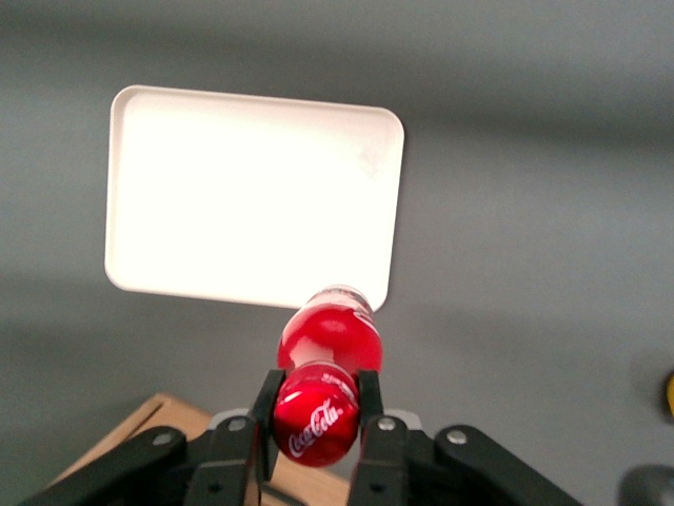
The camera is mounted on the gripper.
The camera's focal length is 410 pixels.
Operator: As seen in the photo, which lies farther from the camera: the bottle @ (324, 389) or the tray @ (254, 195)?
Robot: tray
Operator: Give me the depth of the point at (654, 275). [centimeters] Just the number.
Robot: 53.4
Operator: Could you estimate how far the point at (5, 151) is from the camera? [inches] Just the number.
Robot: 20.8
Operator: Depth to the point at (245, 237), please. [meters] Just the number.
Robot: 0.536
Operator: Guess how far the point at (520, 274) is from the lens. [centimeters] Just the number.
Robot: 53.7
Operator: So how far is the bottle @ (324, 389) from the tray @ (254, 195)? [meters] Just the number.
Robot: 0.443
